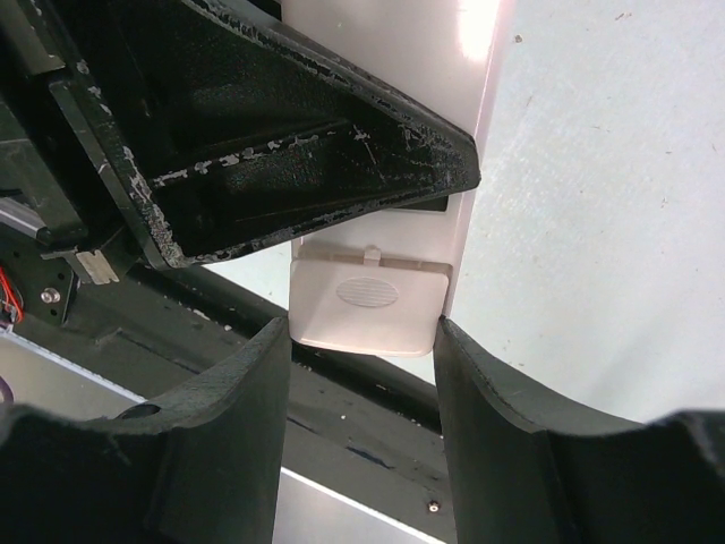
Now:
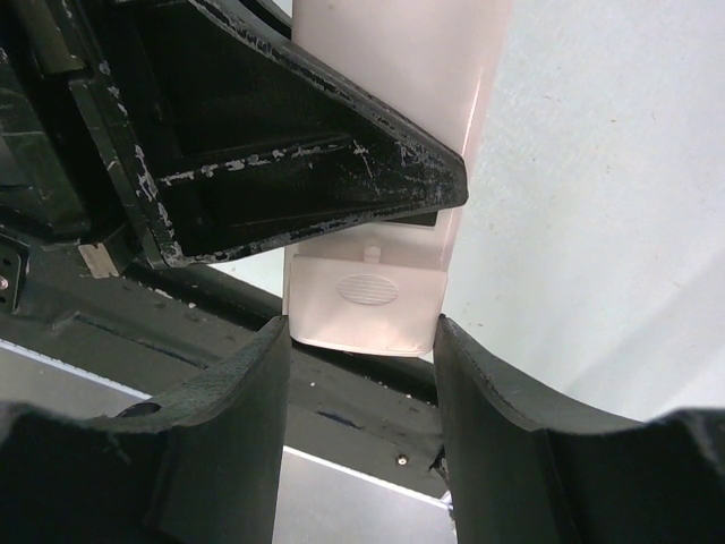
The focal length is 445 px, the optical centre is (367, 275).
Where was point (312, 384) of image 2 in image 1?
[342, 417]
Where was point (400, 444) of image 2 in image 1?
[431, 489]
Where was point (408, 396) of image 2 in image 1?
[441, 436]
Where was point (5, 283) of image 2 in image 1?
[57, 297]
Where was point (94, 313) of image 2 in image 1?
[135, 330]
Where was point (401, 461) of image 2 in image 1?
[432, 508]
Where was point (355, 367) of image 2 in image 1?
[388, 402]
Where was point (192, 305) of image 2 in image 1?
[227, 327]
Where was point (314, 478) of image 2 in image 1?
[340, 519]
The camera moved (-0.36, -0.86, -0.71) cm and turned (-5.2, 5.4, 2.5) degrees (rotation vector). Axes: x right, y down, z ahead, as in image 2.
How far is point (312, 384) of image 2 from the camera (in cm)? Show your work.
Same point in image 1: (342, 417)
Lens distortion: small
With the camera's turn undone = (342, 417) rotated by (5.2, -5.4, -2.5) degrees = (306, 377)
Parallax in y = 377 - 384 = -7 px, too small to triangulate
Estimated depth ≈ 41.4 cm
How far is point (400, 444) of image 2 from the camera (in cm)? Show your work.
Same point in image 1: (431, 489)
Lens distortion: small
With the camera's turn undone = (431, 489) rotated by (5.2, -5.4, -2.5) degrees = (395, 438)
Parallax in y = 438 - 444 = -6 px, too small to triangulate
Estimated depth ≈ 44.8 cm
